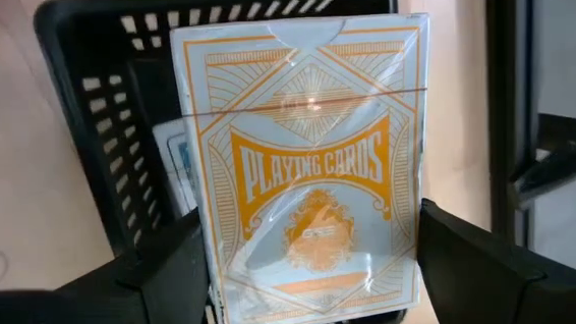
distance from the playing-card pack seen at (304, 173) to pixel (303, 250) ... 0.024 metres
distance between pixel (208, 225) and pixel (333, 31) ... 0.060 metres
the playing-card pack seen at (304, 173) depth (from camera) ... 0.092 metres
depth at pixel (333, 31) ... 0.082 metres
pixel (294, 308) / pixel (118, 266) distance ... 0.058 metres
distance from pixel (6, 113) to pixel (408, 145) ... 0.158 metres
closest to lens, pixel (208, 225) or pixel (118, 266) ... pixel (118, 266)
